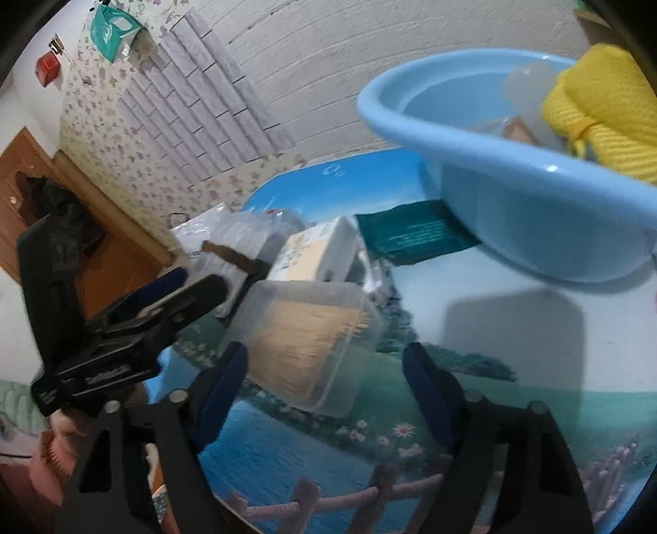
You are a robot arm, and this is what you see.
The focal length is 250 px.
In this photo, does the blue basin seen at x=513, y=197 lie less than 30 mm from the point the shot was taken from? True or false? false
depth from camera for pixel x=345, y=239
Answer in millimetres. I'd say 149 mm.
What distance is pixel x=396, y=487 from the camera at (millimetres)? That's 84 mm.
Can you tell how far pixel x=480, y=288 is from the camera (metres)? Depth: 0.123 m.
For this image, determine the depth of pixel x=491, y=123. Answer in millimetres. It's 112 mm away.
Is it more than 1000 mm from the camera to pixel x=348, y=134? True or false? false
